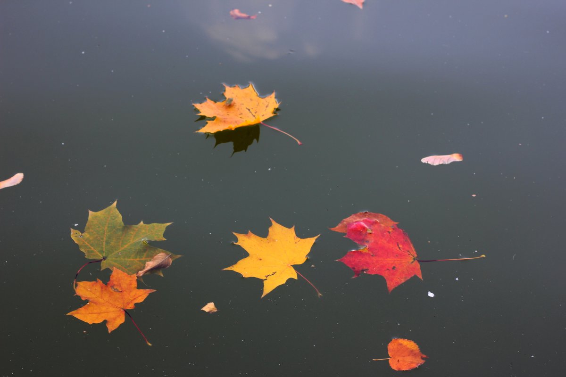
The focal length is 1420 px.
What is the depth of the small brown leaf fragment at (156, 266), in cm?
160.1
